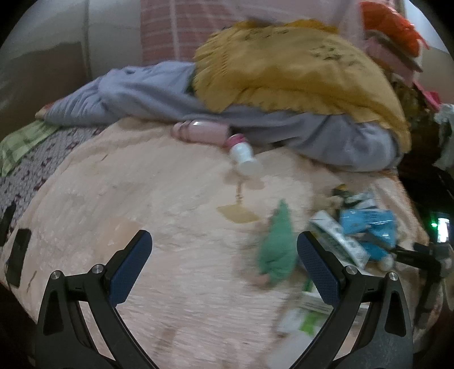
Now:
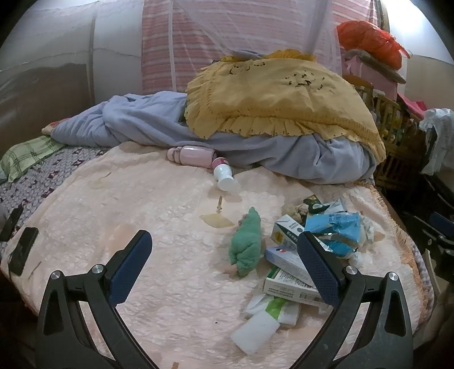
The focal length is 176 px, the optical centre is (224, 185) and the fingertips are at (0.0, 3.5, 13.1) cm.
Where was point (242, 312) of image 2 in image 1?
[275, 331]
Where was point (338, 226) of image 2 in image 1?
[375, 227]
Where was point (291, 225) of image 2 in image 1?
[327, 224]
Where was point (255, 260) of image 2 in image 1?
[290, 268]
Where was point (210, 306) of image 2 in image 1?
[237, 324]
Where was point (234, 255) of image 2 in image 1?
[265, 262]
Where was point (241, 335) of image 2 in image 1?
[276, 358]
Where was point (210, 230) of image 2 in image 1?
[230, 226]
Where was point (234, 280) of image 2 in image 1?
[263, 291]
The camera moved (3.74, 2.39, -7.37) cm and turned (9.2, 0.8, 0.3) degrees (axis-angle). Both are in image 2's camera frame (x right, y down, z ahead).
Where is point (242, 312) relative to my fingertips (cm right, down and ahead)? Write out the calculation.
In image 1: (275, 331)
Lens distortion: too large to triangulate
Depth by eye ≈ 20.9 cm
Right of the camera ≈ 2.7 cm
Down from the camera ≈ 18.9 cm
Offset = (right, down, depth) - fingertips = (2.7, 18.9, 20.9) - (0.0, 3.5, 13.1) = (2.7, 15.4, 7.8) cm
Between the fingers? no
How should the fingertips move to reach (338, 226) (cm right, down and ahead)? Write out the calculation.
In image 1: (375, 227)
Lens distortion: too large to triangulate
Depth by eye ≈ 26.8 cm
Right of the camera ≈ 21.0 cm
Down from the camera ≈ 7.5 cm
Offset = (right, down, depth) - fingertips = (21.0, 7.5, 26.8) - (0.0, 3.5, 13.1) = (21.0, 4.0, 13.7) cm
Between the fingers? no
